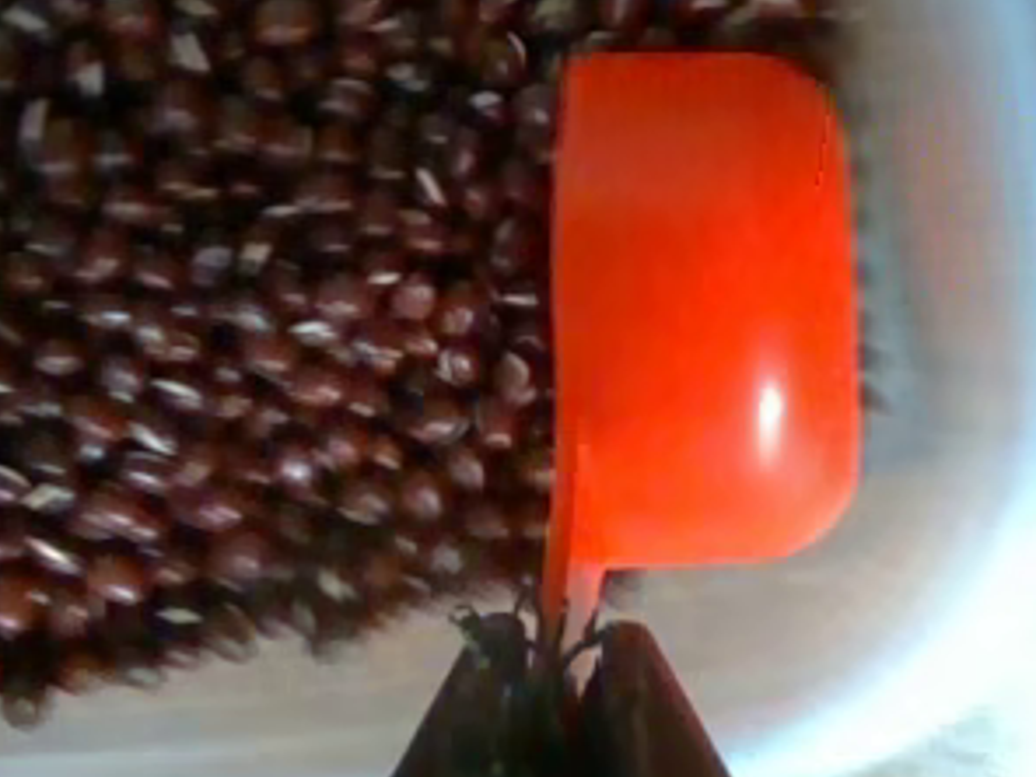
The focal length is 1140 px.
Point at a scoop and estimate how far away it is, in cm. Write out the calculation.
Location: (705, 260)
Endpoints: (700, 562), (713, 54)
Size in the image = √((713 − 700)² + (562 − 54)²) = 508 px
Actual size ≈ 5.6 cm
Depth = focal length × actual size ÷ size in the image = 1140 × 5.6 ÷ 508 = 12.6 cm
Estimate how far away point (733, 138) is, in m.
0.12
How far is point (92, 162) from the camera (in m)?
0.13
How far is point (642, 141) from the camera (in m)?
0.12
